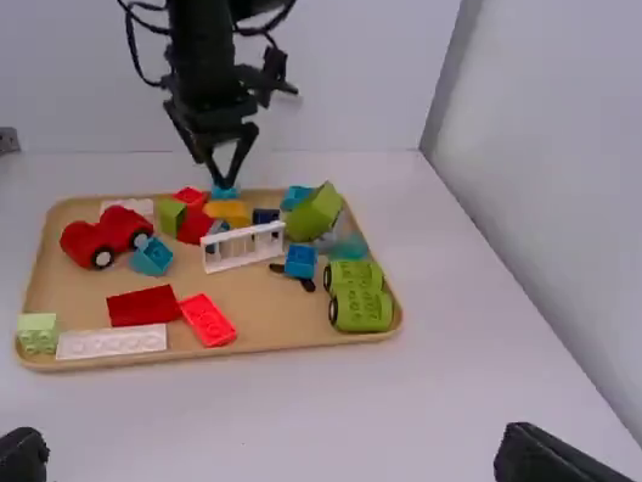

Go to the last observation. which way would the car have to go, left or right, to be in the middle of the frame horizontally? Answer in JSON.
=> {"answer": "right"}
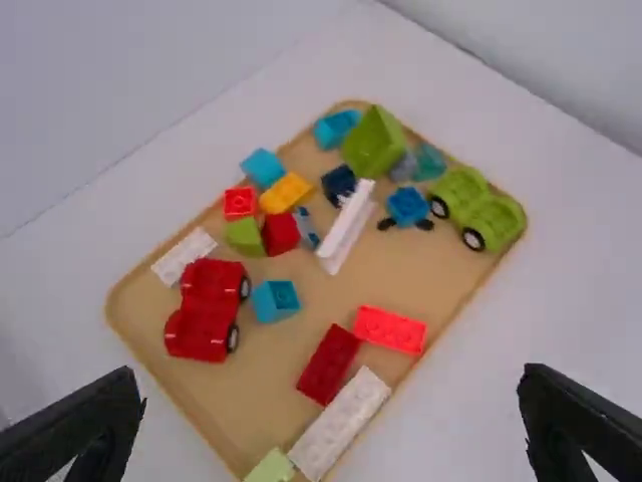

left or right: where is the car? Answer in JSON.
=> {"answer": "right"}
